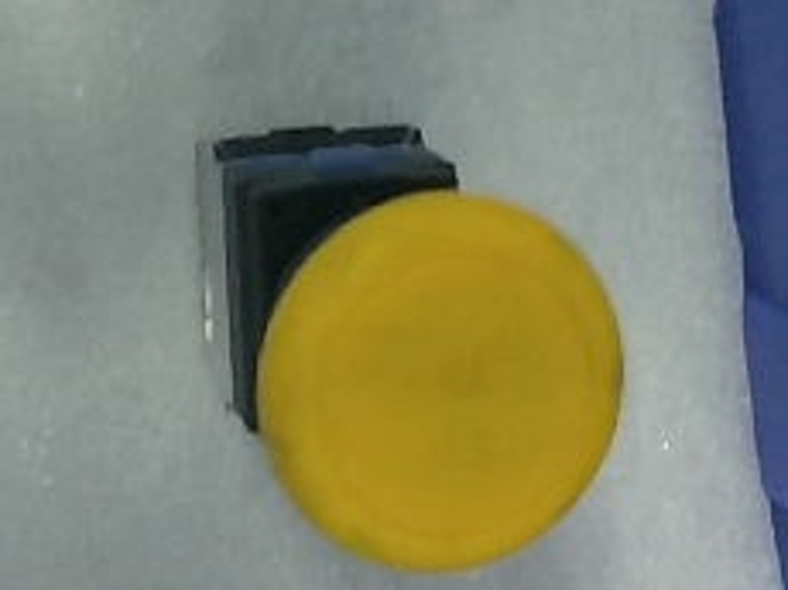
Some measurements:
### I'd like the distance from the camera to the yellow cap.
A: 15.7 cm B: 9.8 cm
A

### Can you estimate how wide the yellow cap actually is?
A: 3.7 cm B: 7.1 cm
A

